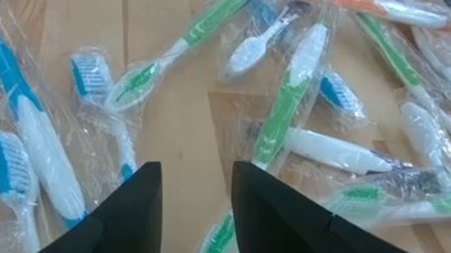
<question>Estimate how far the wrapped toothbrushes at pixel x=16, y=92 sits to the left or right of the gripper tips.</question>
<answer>left: 3.0 inches</answer>
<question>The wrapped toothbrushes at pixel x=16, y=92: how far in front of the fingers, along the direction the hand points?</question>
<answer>~3.1 inches</answer>
